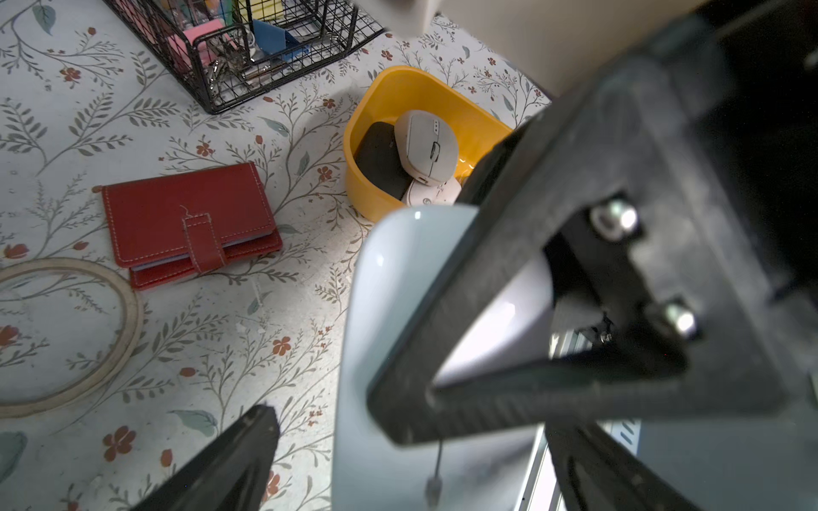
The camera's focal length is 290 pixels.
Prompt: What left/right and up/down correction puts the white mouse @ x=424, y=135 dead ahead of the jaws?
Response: The move is 1.6 cm right and 5.9 cm up.

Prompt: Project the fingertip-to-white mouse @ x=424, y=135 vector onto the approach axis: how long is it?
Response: 23.4 cm from the fingertips.

